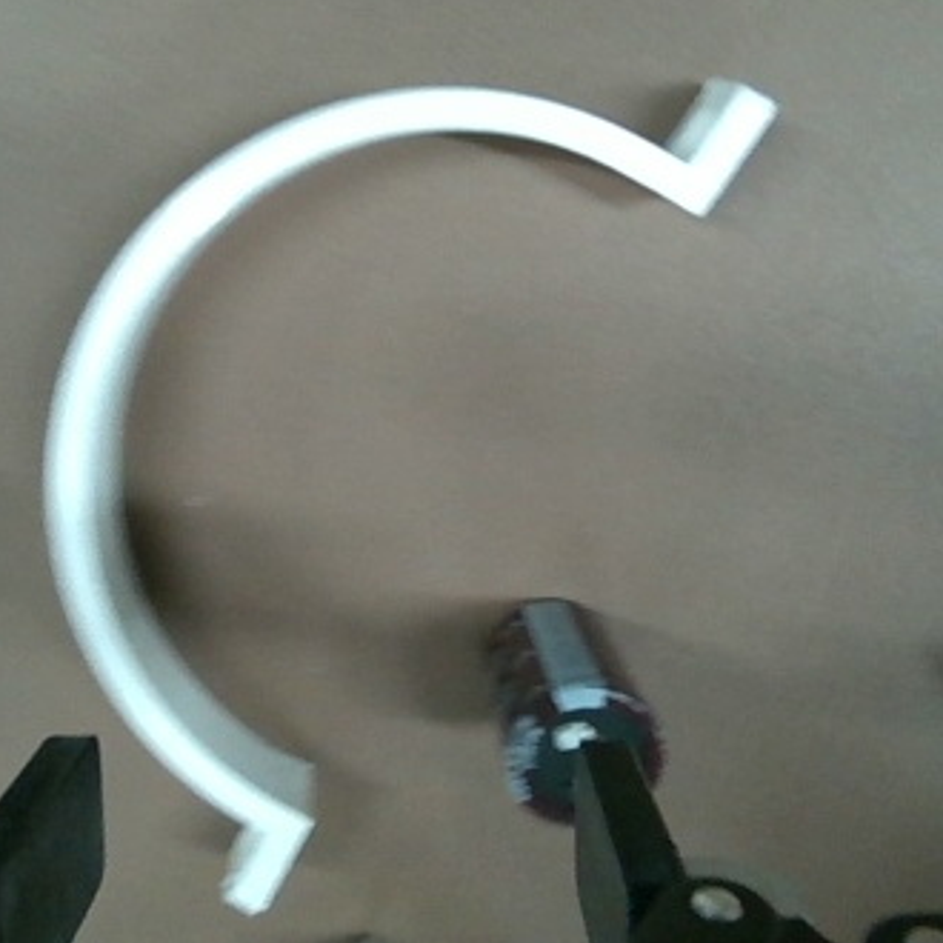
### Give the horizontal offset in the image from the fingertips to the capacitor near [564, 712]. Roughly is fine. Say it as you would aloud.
right by four centimetres

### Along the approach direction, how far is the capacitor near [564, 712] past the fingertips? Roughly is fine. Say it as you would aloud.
four centimetres

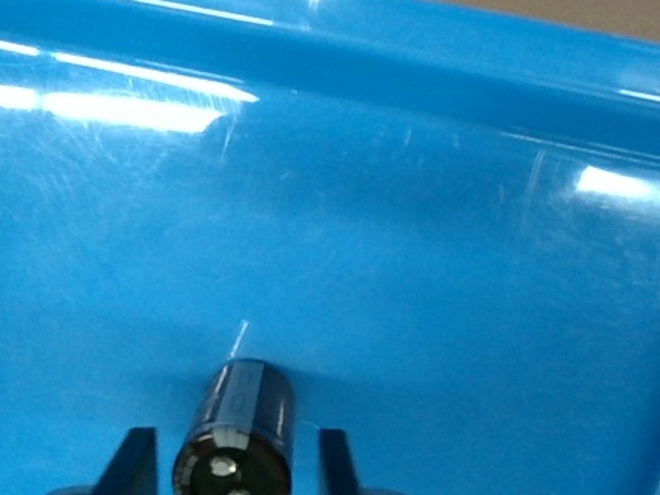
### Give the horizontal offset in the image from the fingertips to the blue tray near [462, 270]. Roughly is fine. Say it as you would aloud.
right by seven centimetres

